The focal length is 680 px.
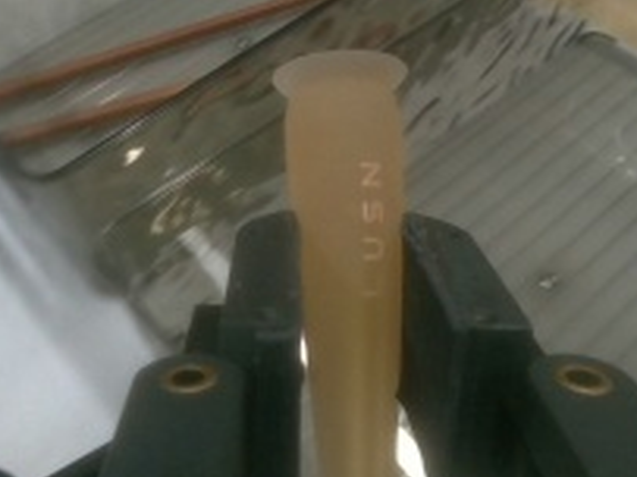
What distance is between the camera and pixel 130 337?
0.251 m

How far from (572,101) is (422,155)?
7.5 cm

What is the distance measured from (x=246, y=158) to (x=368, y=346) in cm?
13.6

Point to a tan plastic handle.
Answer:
(349,302)

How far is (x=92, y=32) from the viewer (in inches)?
13.34

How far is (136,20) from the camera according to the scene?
343 mm

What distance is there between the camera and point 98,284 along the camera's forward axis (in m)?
0.262

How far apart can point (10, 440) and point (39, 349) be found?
0.034m

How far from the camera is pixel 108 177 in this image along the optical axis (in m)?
0.209

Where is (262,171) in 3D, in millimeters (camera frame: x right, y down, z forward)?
(-18, -22, 216)

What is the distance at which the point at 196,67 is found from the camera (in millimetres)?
322

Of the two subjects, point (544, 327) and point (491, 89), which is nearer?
point (544, 327)

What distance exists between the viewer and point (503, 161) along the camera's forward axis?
0.289 metres

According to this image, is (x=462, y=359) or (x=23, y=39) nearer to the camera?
(x=462, y=359)

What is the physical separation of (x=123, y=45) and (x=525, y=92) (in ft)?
0.635

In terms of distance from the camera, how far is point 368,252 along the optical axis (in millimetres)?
79

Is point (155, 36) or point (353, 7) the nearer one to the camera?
point (353, 7)

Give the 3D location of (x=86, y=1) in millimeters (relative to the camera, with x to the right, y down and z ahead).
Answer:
(-119, -121, 341)
